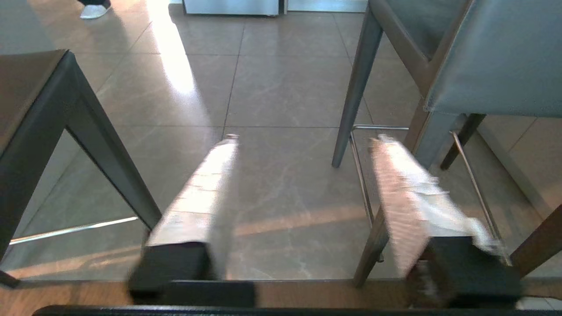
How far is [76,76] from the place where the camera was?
1.164 ft

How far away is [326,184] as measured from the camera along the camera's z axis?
931mm

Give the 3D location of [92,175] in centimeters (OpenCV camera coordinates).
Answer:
(-62.6, 4.0, 93.8)

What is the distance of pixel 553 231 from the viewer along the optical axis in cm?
53.8

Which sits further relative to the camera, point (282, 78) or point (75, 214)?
point (282, 78)

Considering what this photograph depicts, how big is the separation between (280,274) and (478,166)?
31.11 inches

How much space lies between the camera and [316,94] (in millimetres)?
1282

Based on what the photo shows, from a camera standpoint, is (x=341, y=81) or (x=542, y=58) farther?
(x=341, y=81)

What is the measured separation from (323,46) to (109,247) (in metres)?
1.42

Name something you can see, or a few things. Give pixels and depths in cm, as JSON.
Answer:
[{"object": "tiled floor", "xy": [281, 88], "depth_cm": 131.2}]

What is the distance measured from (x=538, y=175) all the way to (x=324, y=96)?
792 mm

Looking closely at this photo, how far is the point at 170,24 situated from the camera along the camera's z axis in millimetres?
1787

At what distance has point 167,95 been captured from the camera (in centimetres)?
126.0

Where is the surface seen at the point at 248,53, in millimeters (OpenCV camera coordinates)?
(-178, -599, 1540)

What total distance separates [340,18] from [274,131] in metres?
1.22

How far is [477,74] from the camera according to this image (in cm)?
31.3

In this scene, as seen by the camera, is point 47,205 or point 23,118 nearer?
point 23,118

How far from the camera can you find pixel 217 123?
44.66 inches
